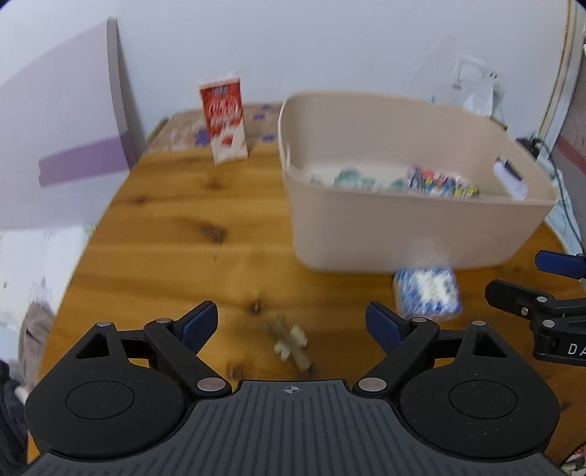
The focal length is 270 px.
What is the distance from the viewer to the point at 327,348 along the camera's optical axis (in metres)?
0.217

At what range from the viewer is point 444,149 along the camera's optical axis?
342 mm

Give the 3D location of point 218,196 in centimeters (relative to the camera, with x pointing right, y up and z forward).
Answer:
(-9.7, 5.7, 34.6)

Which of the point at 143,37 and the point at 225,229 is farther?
the point at 143,37

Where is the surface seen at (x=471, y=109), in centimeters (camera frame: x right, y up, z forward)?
(35.3, 25.9, 40.9)

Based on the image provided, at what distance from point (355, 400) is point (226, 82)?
369mm

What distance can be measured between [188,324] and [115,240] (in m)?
0.272

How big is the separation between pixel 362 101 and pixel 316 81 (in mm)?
285

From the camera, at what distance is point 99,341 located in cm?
7.5

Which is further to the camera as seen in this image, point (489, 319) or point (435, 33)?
point (435, 33)

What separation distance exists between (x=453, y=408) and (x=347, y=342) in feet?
0.593

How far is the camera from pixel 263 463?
0.037 m

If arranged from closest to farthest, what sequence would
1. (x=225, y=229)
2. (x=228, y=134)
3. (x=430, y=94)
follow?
(x=225, y=229) → (x=228, y=134) → (x=430, y=94)

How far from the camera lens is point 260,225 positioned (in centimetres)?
31.1

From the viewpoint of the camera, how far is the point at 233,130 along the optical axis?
0.368 metres

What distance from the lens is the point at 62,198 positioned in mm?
582

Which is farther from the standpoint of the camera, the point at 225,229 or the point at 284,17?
the point at 284,17

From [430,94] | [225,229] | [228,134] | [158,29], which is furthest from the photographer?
[430,94]

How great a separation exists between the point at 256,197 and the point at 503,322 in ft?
1.085

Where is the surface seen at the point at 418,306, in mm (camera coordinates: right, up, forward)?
(110, -58, 217)

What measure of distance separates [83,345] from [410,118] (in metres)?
0.391

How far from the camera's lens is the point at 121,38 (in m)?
0.398

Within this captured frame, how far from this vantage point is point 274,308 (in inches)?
9.59
